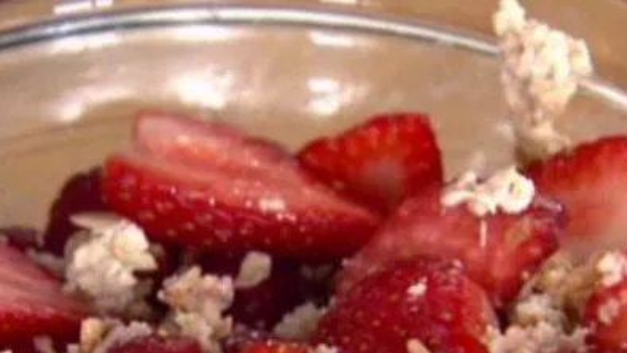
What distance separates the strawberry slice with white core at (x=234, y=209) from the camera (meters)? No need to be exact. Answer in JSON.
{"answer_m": 0.37}
